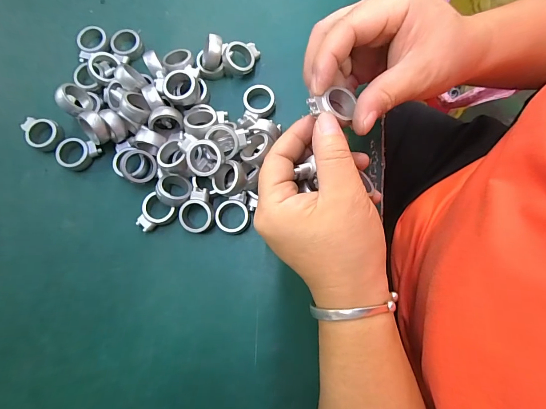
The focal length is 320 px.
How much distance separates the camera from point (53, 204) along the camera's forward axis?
0.858ft

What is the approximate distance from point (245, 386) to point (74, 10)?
355 mm

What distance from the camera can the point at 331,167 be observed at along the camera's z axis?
0.584 ft

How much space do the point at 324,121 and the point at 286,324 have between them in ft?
0.480

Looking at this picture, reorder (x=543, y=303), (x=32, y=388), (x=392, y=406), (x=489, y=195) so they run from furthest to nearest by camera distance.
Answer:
(x=32, y=388) > (x=489, y=195) > (x=392, y=406) > (x=543, y=303)

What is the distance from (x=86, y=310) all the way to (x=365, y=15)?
0.902 ft

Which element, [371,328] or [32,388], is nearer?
[371,328]

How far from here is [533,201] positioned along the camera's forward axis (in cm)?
17.8

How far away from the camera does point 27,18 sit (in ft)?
0.971

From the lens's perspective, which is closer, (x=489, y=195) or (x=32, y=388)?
(x=489, y=195)

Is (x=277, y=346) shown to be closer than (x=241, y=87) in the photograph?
Yes

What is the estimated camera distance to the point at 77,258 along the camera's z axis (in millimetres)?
252

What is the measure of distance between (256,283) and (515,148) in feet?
0.643

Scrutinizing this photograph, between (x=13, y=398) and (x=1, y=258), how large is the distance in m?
0.102

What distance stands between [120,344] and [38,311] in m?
0.068

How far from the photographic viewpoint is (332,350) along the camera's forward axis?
0.177 meters

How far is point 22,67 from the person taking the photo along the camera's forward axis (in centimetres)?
28.8

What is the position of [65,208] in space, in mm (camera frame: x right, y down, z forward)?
(-167, 3, 261)

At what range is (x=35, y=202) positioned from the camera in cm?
26.2

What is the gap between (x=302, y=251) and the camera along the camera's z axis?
175 mm

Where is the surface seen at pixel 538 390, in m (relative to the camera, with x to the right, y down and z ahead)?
(0.099, 0.069, 0.120)

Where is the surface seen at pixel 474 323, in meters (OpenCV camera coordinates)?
(0.098, 0.058, 0.158)

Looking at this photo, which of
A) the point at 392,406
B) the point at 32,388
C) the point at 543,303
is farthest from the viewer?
the point at 32,388
